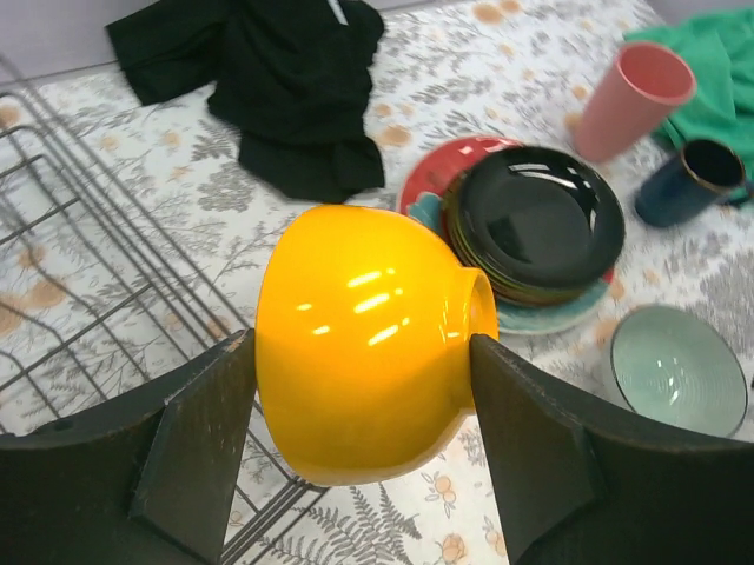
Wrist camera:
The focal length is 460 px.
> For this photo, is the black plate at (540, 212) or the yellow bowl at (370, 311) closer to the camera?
Looks like the yellow bowl.
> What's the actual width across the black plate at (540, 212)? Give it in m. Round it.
0.15 metres wide.
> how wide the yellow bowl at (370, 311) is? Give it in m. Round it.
I'd say 0.06 metres.
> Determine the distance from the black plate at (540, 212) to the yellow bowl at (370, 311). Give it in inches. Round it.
Looks like 13 inches.
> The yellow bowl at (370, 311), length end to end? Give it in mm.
I make the yellow bowl at (370, 311) about 89 millimetres.
